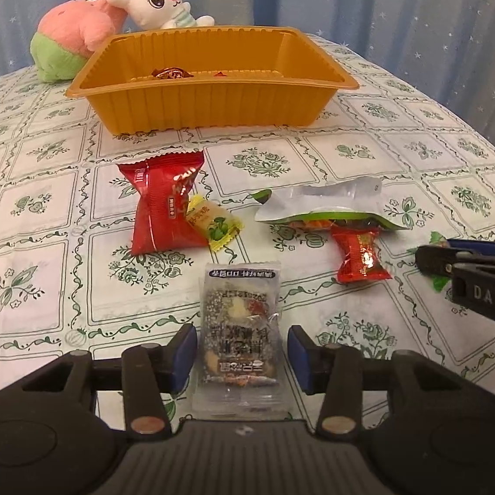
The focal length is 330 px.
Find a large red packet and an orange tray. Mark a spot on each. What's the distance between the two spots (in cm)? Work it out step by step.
Large red packet: pixel (162, 209), depth: about 17.7 cm
Orange tray: pixel (209, 103), depth: about 27.3 cm
Difference in the image plane: about 11.3 cm
Depth difference = 27.3 - 17.7 = 9.6 cm
Distance = sqrt(difference in the image plane^2 + depth difference^2) = sqrt(11.3^2 + 9.6^2) = 14.8 cm
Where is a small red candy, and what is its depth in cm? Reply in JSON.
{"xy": [362, 256], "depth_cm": 19.0}
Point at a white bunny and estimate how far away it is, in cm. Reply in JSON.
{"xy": [161, 3], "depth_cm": 38.9}
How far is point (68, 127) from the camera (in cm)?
30.9
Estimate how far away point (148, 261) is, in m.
0.20
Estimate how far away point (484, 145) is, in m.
0.35
